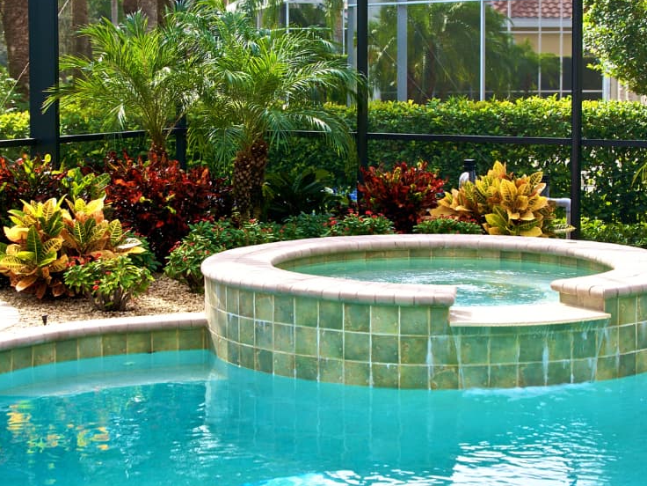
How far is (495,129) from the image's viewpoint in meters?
13.5

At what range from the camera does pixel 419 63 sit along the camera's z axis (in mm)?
20522

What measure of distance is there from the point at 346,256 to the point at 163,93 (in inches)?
104

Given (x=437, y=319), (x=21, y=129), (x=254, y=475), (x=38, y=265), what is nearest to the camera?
(x=254, y=475)

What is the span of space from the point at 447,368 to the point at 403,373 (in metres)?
0.27

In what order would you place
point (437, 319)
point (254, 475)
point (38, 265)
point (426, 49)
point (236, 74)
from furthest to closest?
point (426, 49), point (236, 74), point (38, 265), point (437, 319), point (254, 475)

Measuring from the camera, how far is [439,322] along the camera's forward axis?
672 centimetres

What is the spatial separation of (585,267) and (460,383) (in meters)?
2.53

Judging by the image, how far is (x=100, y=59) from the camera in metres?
10.3

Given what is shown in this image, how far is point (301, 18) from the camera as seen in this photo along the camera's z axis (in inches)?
812

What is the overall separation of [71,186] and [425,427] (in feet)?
14.6

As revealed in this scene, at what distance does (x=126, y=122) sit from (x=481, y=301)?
497cm

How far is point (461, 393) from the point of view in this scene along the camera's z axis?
6727 mm

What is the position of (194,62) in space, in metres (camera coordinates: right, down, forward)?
(-1.24, -1.73, 10.58)

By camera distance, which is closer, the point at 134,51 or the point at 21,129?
the point at 134,51

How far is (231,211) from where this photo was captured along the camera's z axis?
10.5 metres

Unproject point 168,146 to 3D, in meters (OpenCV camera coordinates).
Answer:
(-1.79, -1.11, 12.68)

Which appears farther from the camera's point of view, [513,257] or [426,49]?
[426,49]

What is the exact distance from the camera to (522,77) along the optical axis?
2102 centimetres

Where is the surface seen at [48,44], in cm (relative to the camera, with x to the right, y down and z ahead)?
(-254, -184, 1017)

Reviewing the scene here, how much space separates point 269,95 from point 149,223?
170cm

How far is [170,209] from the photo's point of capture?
953 centimetres

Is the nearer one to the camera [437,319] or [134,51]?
[437,319]
